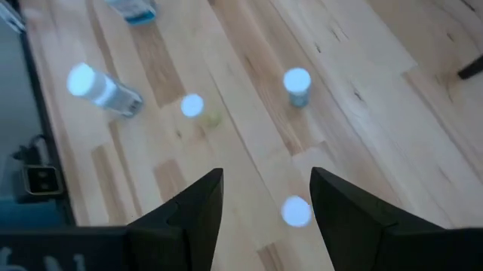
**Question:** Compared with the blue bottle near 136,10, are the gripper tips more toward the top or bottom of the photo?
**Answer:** bottom

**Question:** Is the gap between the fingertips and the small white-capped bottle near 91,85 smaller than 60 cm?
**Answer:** yes

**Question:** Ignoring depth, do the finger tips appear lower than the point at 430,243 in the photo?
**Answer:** no

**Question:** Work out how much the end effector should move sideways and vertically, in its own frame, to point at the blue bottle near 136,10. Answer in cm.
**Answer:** left 17.2 cm, up 10.5 cm

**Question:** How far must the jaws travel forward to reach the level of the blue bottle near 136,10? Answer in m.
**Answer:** 0.310 m

